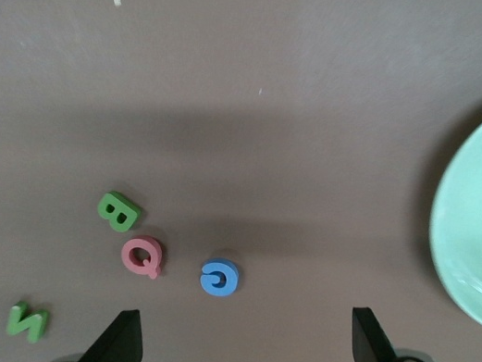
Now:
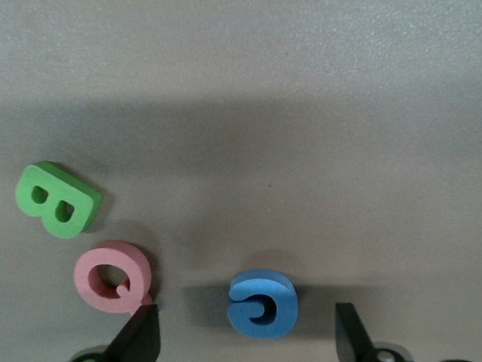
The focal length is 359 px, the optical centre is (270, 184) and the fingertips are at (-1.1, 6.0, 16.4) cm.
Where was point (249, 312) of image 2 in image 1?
[211, 280]
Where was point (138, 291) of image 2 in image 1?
[154, 263]
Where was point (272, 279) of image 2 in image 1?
[225, 263]
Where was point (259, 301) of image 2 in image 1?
[217, 274]
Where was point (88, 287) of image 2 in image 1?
[128, 258]
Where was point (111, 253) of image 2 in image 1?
[142, 242]
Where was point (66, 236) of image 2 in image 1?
[120, 231]
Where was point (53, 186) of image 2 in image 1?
[117, 205]
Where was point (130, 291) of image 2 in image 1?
[150, 263]
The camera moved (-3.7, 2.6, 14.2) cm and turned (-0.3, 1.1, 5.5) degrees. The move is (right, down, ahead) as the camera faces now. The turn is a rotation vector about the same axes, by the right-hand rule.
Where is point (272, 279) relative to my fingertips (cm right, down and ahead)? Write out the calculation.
Same point in image 1: (225, 263)
Lens distortion: small
With the camera's turn undone = (225, 263) rotated by (0.3, -1.1, -5.5) degrees = (226, 266)
Disparity in x = 226 - 272 = -46 px
Pixels from centre = 226 - 270 = -44 px
Depth = (focal length * move right - pixels from centre * move ahead) / disparity = (359 * (-3.7) - (-44) * 14.2) / (-46) = (-1328.3 - (-624.8)) / (-46) = -703.5 / (-46) = 15.3 cm
Right of the camera = (x - centre x) * depth / focal length = (272 - 270) * 15.3 / 359 = 0.1 cm
Down from the camera = (y - centre y) * depth / focal length = (279 - 184) * 15.3 / 359 = 4.0 cm
From the fingertips = (right, down, depth) - fingertips = (0.1, 4.0, 15.3) - (-1.1, 6.0, 16.4) = (1.2, -2.0, -1.1) cm
Between the fingers? no
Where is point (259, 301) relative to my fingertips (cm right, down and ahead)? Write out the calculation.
Same point in image 1: (217, 274)
Lens distortion: small
With the camera's turn undone = (217, 274) rotated by (0.3, -1.1, -5.5) degrees = (219, 277)
Disparity in x = 219 - 259 = -40 px
Pixels from centre = 219 - 270 = -51 px
Depth = (focal length * move right - pixels from centre * move ahead) / disparity = (359 * (-3.7) - (-51) * 14.2) / (-40) = (-1328.3 - (-724.2)) / (-40) = -604.1 / (-40) = 15.1 cm
Right of the camera = (x - centre x) * depth / focal length = (259 - 270) * 15.1 / 359 = -0.5 cm
Down from the camera = (y - centre y) * depth / focal length = (301 - 184) * 15.1 / 359 = 4.9 cm
From the fingertips = (right, down, depth) - fingertips = (-0.5, 4.9, 15.1) - (-1.1, 6.0, 16.4) = (0.6, -1.1, -1.3) cm
Between the fingers? maybe
